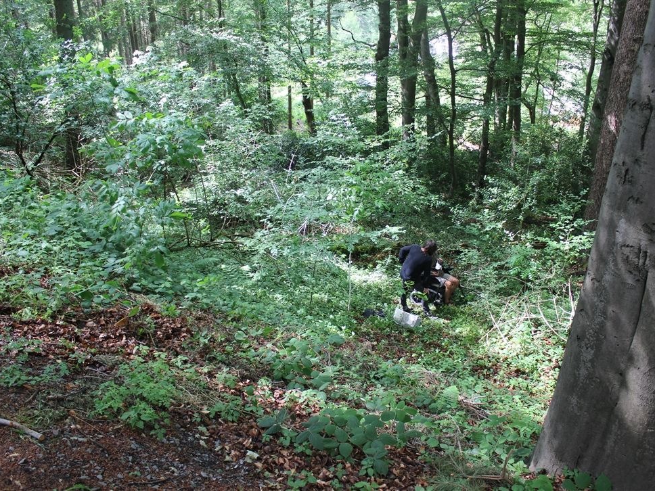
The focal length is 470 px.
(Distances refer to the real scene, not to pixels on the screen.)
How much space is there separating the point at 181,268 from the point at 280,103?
12580 mm

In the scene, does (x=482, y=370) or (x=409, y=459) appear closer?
(x=409, y=459)

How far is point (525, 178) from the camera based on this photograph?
11.1m

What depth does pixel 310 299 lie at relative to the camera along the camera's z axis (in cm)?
717

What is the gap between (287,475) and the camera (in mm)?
3026

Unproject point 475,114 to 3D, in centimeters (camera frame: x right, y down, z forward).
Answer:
(465, -412, 1481)

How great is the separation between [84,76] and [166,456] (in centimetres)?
495

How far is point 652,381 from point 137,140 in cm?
485

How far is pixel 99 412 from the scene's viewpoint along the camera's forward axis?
312 cm

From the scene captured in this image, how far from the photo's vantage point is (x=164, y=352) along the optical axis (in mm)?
4214

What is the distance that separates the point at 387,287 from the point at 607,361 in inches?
246

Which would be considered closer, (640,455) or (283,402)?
(640,455)

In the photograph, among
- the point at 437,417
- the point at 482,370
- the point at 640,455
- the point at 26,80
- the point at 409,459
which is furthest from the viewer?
the point at 26,80

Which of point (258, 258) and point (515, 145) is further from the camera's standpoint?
point (515, 145)

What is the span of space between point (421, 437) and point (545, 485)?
98 centimetres

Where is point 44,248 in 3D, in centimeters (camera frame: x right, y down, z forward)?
(-315, 3, 531)

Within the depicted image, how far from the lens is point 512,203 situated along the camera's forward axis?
10.3m

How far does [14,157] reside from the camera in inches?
351

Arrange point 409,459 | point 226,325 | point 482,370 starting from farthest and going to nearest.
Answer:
point 482,370, point 226,325, point 409,459

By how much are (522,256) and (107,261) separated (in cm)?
648

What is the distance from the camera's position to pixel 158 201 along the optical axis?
5.41 meters

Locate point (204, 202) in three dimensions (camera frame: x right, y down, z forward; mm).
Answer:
(-2358, -826, 9131)

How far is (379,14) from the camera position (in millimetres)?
16333
